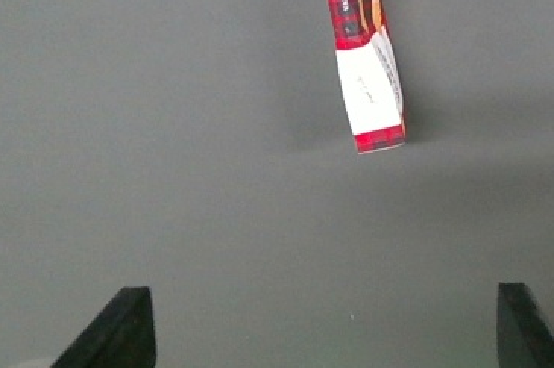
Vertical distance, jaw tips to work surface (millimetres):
425
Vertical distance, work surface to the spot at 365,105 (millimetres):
97
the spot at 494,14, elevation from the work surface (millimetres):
0
